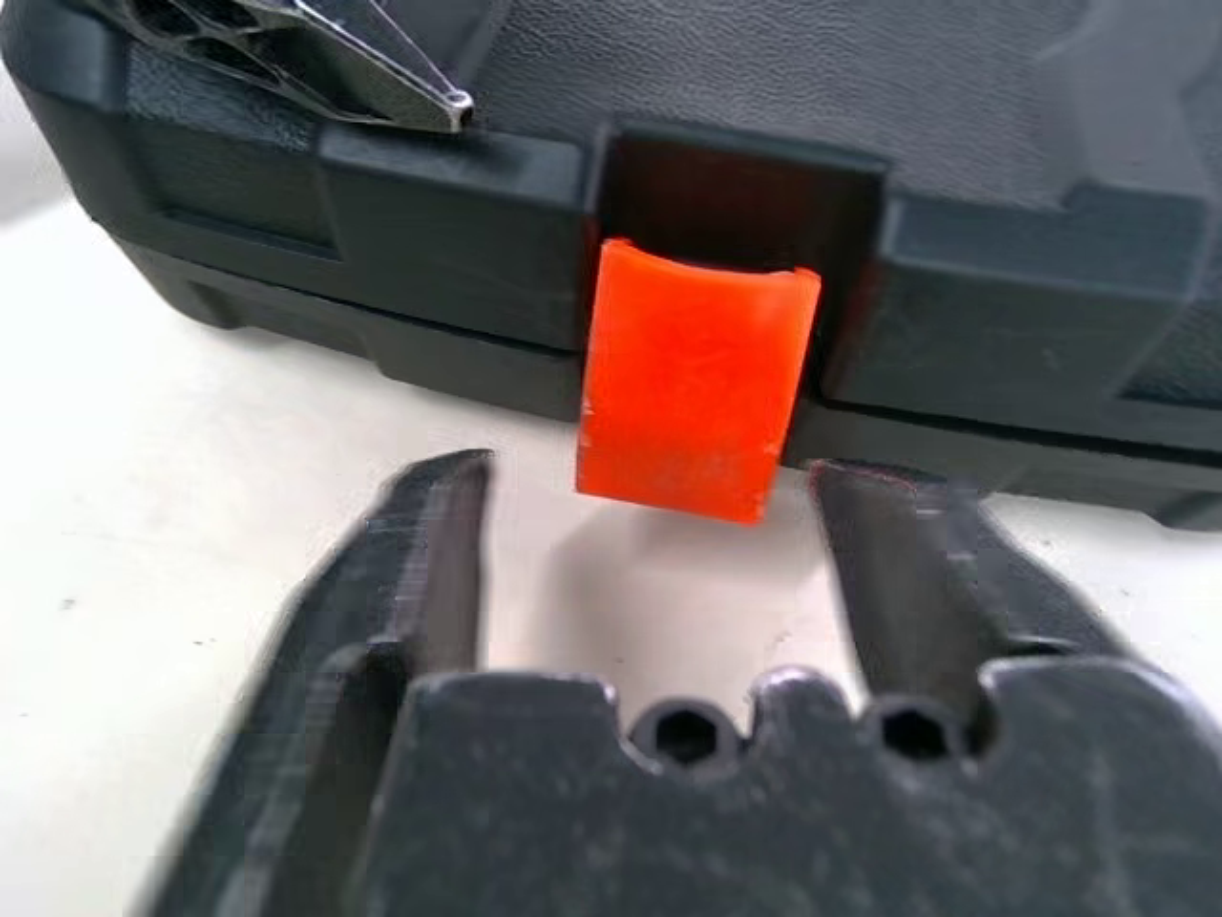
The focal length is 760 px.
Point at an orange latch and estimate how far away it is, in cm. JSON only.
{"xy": [697, 348], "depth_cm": 9.6}
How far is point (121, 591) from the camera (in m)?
0.121
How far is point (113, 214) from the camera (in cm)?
12.5
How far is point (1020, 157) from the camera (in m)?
0.094
